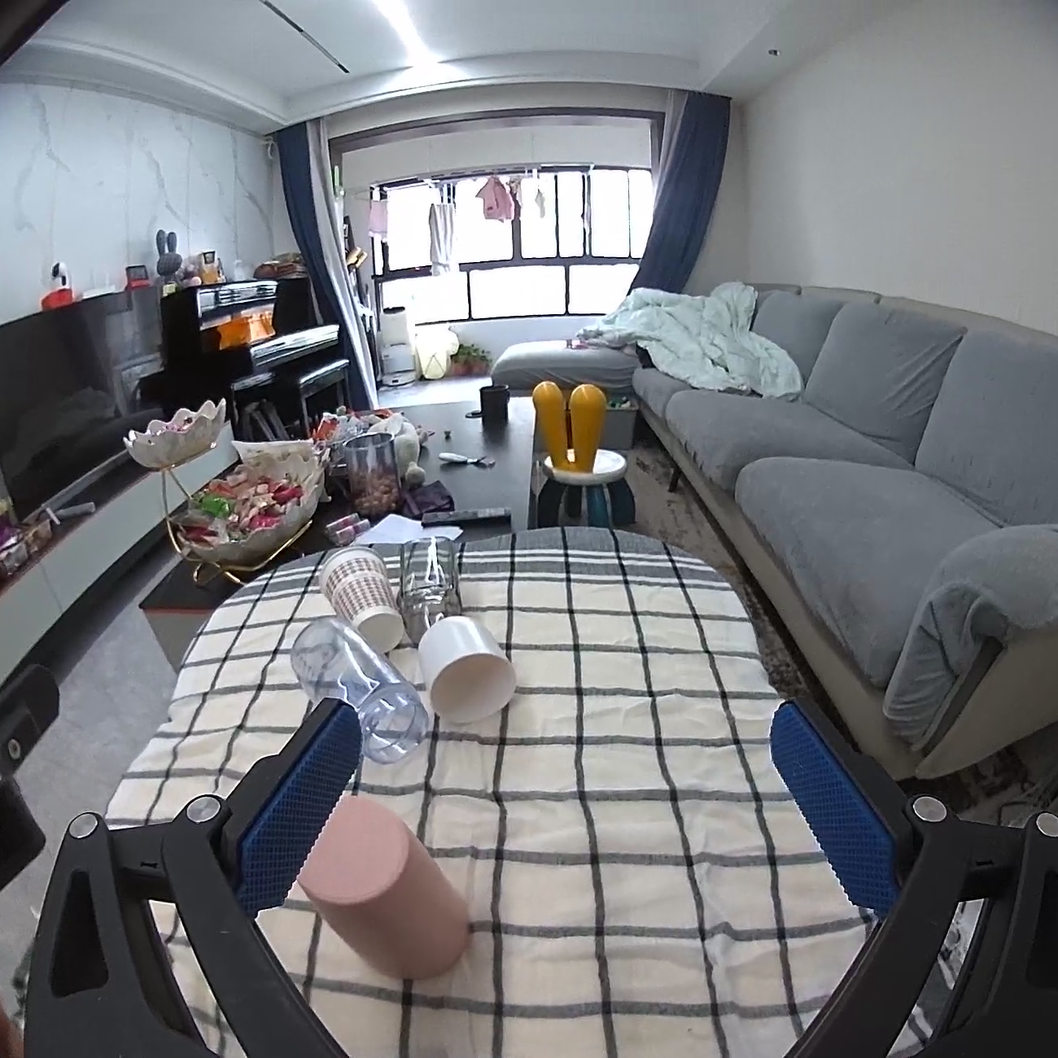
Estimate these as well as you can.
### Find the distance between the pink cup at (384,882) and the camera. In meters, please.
0.159 m

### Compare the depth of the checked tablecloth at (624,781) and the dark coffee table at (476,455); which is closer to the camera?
the checked tablecloth

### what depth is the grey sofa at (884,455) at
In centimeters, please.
124.0 cm

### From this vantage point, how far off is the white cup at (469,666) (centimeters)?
34.9 cm

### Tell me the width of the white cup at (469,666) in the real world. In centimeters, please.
6.1 cm

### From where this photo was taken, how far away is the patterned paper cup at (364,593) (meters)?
0.428 m

